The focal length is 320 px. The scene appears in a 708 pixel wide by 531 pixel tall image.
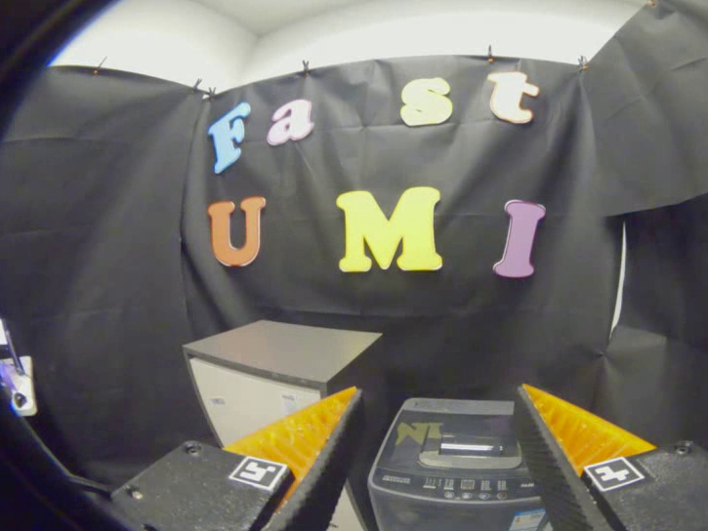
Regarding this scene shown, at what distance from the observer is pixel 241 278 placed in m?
1.304

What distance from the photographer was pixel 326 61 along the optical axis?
3.563 ft

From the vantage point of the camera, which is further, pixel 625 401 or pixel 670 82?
pixel 625 401

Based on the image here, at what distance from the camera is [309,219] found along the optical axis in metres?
1.146

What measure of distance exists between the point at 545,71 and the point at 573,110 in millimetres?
215

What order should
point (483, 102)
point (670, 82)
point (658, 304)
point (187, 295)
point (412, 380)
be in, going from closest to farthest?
point (670, 82) → point (658, 304) → point (483, 102) → point (412, 380) → point (187, 295)

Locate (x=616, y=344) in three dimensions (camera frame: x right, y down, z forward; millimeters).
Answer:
(820, 301, 717)

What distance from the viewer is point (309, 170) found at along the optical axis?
3.685ft

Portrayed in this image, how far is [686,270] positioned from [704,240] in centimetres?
11.9

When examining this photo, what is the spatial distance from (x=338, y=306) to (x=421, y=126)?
0.776m

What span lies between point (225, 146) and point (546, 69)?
1394mm

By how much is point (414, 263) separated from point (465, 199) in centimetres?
28.5

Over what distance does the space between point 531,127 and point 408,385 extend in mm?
1138

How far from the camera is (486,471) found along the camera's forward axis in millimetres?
462

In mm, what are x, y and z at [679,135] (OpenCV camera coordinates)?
(698, -370, 352)

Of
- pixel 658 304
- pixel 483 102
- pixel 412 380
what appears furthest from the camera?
pixel 412 380

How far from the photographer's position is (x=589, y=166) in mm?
745

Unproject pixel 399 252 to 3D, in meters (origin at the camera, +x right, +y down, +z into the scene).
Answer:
(0.150, -0.050, 1.029)

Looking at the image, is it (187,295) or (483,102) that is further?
(187,295)

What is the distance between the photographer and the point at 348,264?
3.589 ft

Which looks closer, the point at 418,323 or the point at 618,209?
the point at 618,209

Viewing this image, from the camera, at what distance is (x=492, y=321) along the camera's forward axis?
95.8cm

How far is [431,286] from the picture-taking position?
3.294 feet
